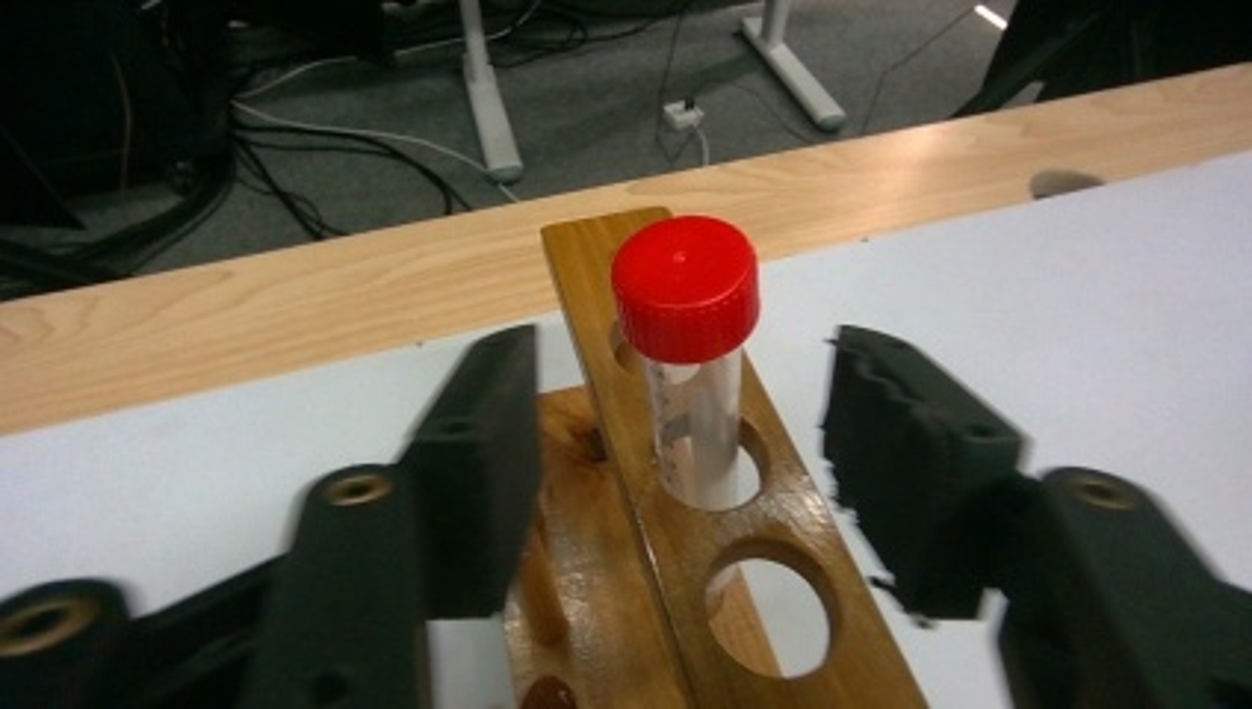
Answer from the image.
The depth of the wooden test-tube rack @ <618, 642> is 168 millimeters.
From the image, the width of the red screw cap @ <683, 264> is estimated at 19 millimeters.
